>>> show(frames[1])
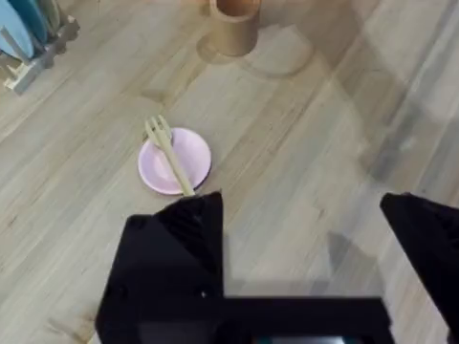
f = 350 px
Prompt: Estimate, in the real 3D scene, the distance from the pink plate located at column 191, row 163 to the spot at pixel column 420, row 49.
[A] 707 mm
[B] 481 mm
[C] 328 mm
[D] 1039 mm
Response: [C] 328 mm

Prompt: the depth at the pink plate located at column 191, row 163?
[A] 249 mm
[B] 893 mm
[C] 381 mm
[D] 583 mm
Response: [C] 381 mm

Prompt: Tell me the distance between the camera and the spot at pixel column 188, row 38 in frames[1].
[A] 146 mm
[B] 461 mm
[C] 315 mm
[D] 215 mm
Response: [B] 461 mm

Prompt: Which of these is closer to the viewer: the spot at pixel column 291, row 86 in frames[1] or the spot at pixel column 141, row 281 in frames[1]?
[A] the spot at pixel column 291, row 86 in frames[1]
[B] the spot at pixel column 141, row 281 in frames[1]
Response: [B] the spot at pixel column 141, row 281 in frames[1]

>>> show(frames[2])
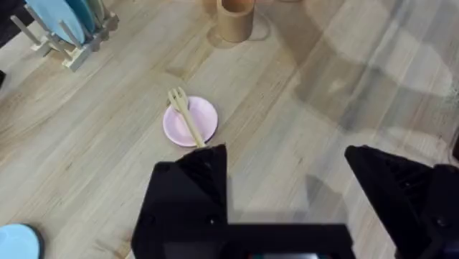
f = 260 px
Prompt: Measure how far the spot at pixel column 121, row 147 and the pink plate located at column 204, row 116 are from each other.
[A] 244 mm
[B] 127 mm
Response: [B] 127 mm

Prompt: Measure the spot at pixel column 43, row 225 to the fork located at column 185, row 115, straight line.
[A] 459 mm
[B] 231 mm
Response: [B] 231 mm

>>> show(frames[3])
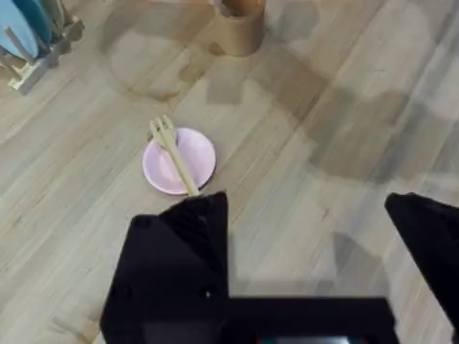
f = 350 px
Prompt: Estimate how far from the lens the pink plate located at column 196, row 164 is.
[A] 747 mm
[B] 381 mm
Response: [B] 381 mm

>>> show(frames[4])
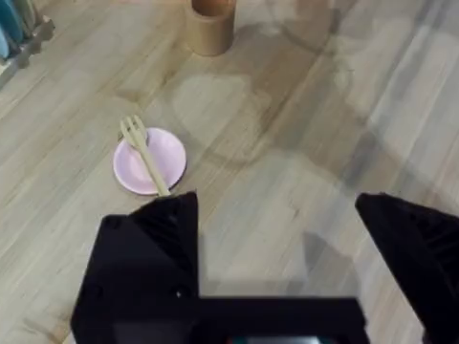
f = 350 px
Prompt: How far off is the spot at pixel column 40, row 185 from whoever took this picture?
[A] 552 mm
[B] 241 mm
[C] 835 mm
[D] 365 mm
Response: [D] 365 mm

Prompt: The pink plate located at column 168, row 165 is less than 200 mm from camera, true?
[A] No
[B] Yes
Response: [A] No

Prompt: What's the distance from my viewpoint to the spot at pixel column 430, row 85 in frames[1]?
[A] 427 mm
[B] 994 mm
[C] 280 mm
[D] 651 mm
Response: [A] 427 mm

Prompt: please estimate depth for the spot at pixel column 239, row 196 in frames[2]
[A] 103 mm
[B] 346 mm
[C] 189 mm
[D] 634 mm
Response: [B] 346 mm

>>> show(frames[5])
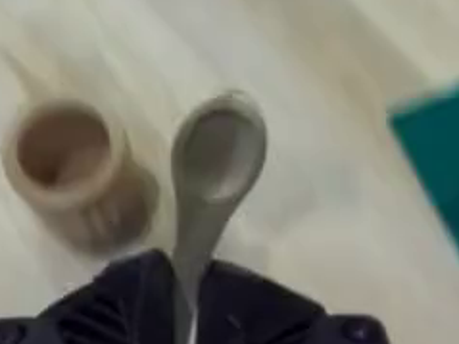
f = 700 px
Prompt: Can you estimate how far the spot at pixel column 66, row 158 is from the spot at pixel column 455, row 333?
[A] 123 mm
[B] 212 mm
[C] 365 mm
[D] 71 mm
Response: [B] 212 mm

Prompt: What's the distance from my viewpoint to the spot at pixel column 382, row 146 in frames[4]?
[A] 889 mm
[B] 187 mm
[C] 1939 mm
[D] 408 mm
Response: [D] 408 mm

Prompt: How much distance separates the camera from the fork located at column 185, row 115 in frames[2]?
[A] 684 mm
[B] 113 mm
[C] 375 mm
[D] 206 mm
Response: [C] 375 mm

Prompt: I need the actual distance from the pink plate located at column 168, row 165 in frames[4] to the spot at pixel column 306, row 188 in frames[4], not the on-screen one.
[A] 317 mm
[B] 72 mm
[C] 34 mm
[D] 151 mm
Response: [D] 151 mm

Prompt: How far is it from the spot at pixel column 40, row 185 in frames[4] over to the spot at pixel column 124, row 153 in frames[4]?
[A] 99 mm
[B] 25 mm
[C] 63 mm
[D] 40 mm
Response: [A] 99 mm

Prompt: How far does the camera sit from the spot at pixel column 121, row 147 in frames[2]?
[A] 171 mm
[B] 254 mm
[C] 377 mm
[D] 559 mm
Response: [C] 377 mm

